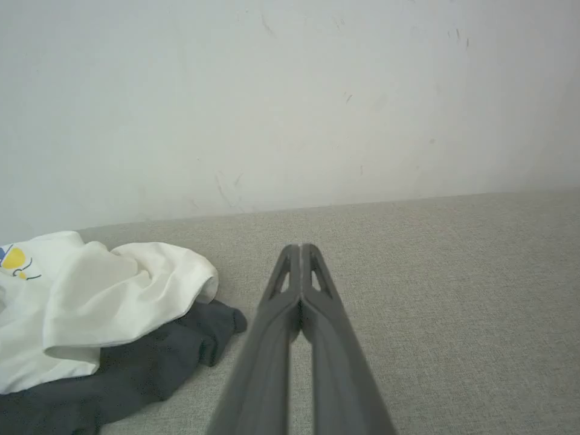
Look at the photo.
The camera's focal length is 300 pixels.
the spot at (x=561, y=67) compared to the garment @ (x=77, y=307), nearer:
The garment @ (x=77, y=307)
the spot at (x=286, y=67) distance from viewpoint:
0.436m
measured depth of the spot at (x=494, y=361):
0.207m
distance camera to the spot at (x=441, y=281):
0.275m
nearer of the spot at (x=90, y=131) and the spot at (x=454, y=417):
The spot at (x=454, y=417)
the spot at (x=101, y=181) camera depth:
0.539m
